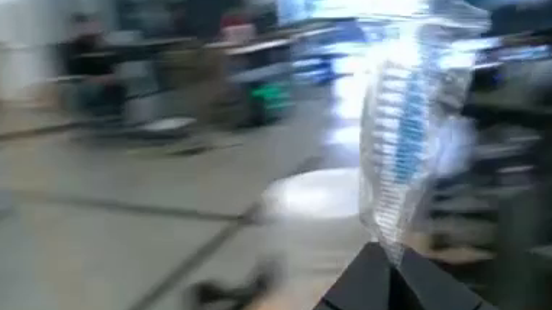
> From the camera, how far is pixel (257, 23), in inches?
195.5 in.
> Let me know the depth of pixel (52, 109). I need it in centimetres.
490.9 cm.
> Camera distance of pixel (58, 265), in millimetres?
2567 mm.
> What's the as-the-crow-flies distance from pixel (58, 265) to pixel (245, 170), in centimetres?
149.7 cm.
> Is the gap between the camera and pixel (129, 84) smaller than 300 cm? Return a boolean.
False
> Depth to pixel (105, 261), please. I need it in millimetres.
2552 mm.
